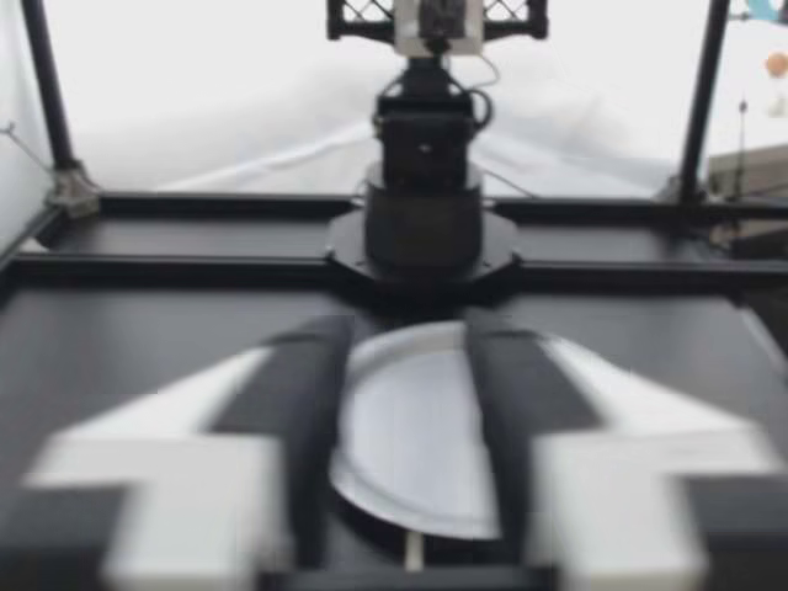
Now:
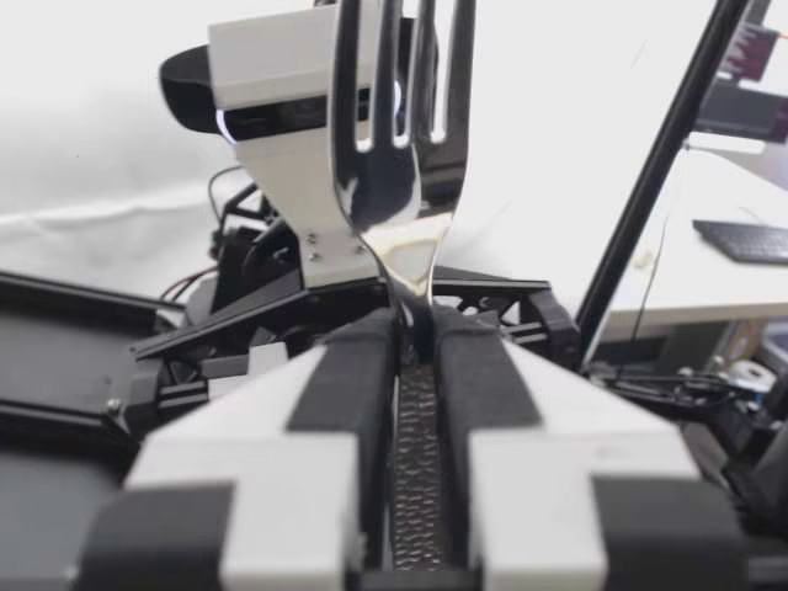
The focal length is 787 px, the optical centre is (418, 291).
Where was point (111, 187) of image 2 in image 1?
[309, 131]
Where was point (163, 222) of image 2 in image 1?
[349, 152]
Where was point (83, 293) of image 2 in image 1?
[301, 200]
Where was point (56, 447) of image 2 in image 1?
[297, 283]
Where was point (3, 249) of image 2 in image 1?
[246, 186]
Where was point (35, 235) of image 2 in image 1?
[265, 174]
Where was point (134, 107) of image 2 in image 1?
[315, 68]
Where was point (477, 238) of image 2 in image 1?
[591, 116]
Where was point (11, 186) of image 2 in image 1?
[244, 142]
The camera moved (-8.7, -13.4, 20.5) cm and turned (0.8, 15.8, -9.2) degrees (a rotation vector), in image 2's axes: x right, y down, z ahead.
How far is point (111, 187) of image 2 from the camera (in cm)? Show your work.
Same point in image 1: (309, 131)
Lens distortion: small
With the camera's turn undone = (309, 131) rotated by (-0.8, -15.8, 9.2) degrees = (104, 96)
Parallax in y = 96 - 187 = -91 px
Pixels from centre = 96 - 291 = -195 px
Depth = (focal length · move down - pixels from centre · move ahead) / parallax = (787 · (-13.4) - (-195) · 20.5) / (-91) = (-10545.8 - (-3997.5)) / (-91) = -6548.3 / (-91) = 72.0 cm
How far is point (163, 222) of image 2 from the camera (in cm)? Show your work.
Same point in image 1: (349, 152)
Lens distortion: small
With the camera's turn undone = (349, 152) rotated by (-0.8, -15.8, 9.2) degrees = (145, 127)
Parallax in y = 127 - 222 = -95 px
Pixels from centre = 127 - 291 = -164 px
Depth = (focal length · move down - pixels from centre · move ahead) / parallax = (787 · (-13.4) - (-164) · 20.5) / (-95) = (-10545.8 - (-3362)) / (-95) = -7183.8 / (-95) = 75.6 cm
